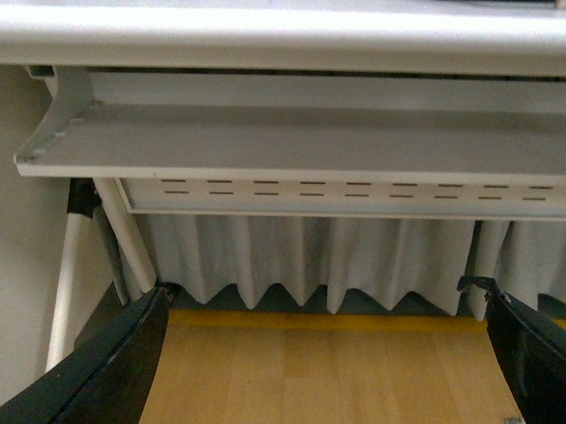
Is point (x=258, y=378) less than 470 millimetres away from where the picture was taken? No.
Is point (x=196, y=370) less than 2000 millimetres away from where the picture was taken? Yes.
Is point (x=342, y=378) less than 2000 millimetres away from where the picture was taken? Yes.
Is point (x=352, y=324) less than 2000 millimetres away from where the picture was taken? Yes.
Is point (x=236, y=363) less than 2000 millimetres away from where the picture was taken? Yes.
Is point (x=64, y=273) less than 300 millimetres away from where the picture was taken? No.
